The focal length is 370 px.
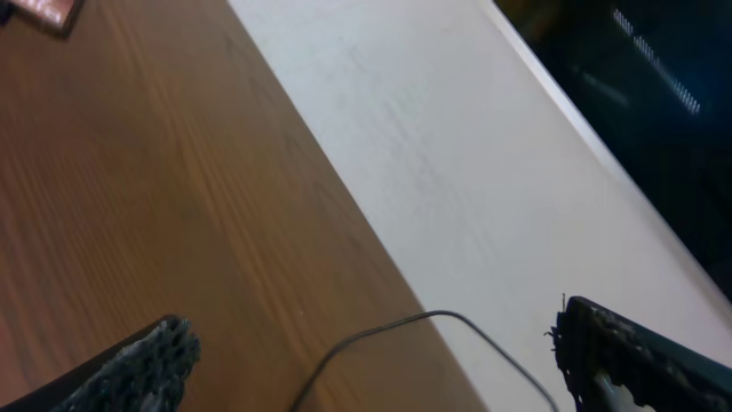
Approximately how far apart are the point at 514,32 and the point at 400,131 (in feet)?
0.749

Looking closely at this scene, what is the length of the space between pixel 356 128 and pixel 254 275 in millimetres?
388

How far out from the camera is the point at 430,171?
621 mm

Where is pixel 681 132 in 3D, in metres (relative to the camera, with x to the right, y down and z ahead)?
(1.681, -0.381, 1.938)

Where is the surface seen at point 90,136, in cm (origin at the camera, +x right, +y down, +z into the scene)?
(-20.5, -5.1, 27.7)

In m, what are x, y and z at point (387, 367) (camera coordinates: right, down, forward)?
(0.028, 0.189, 0.427)

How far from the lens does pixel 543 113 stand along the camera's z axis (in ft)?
1.841

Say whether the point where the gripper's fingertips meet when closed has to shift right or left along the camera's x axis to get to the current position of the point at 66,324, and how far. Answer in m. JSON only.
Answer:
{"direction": "left", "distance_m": 0.158}

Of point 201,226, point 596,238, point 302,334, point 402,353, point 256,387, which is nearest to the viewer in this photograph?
point 256,387

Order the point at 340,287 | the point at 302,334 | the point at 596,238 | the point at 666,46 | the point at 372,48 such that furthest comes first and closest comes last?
the point at 666,46 → the point at 372,48 → the point at 596,238 → the point at 340,287 → the point at 302,334

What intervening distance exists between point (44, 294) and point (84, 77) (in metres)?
0.197

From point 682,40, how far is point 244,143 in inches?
96.76

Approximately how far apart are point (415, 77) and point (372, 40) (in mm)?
103

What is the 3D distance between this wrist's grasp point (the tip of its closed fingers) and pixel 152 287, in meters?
0.210

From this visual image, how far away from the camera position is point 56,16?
0.993 feet

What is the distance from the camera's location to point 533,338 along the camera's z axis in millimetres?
582

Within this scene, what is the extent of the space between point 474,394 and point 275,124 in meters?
0.528

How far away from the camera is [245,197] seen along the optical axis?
0.393 m

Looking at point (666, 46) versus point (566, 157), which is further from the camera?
point (666, 46)

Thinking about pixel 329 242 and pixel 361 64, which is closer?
pixel 329 242

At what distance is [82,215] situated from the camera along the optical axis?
238 millimetres

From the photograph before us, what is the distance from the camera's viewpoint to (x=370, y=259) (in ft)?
1.838

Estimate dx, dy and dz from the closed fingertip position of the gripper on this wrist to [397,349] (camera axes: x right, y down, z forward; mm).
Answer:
(45, 150, 377)

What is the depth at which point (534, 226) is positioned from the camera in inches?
22.57

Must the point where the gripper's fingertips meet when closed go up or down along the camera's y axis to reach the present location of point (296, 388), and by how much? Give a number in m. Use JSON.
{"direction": "down", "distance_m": 0.115}

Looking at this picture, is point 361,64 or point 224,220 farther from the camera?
point 361,64

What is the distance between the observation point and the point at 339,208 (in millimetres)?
575
